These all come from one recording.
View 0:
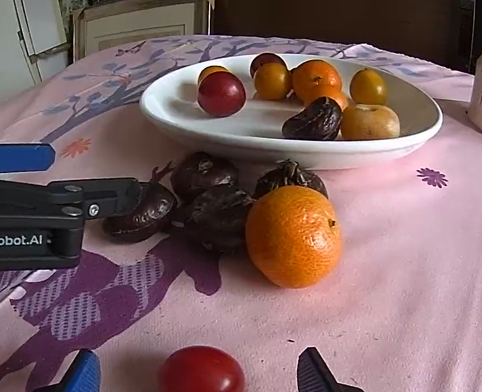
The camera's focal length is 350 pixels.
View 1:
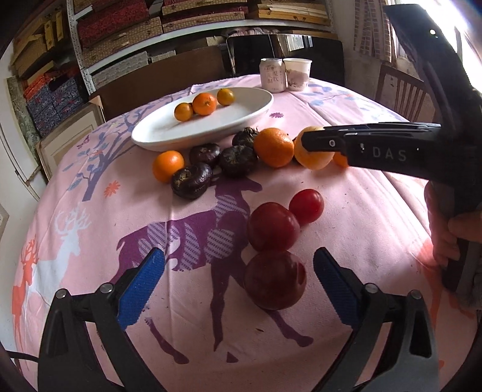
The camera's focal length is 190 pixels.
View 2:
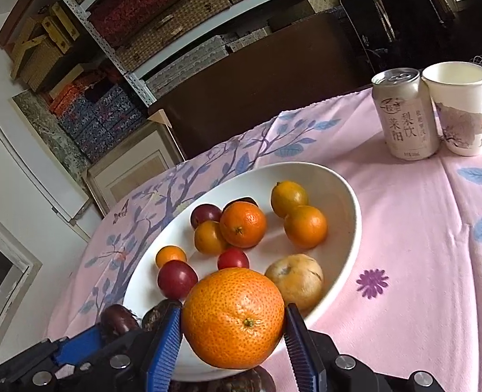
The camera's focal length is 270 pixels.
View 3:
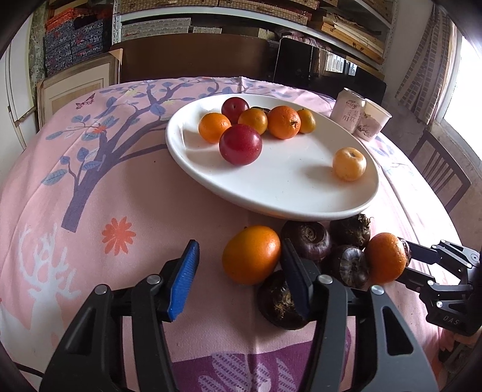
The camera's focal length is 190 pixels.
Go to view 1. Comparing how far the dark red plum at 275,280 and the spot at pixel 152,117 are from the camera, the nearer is the dark red plum at 275,280.
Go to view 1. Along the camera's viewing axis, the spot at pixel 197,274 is 13.6 cm out.
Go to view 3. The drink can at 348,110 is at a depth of 29.3 cm.
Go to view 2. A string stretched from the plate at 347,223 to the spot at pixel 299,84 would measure 91.5 cm.
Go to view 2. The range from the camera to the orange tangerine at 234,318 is 9.9 cm.
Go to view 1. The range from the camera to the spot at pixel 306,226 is 15.3 cm.
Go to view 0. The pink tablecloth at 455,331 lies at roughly 13.8 cm from the camera.
